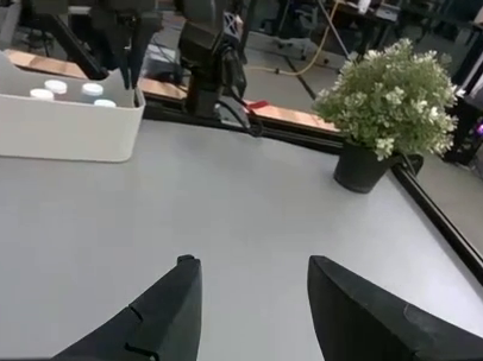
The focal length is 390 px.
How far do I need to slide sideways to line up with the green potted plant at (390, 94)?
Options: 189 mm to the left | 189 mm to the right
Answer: 189 mm to the right
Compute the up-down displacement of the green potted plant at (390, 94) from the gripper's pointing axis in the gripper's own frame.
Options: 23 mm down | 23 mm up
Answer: 23 mm up
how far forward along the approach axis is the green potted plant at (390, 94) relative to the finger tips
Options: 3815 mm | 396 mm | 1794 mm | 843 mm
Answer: 396 mm
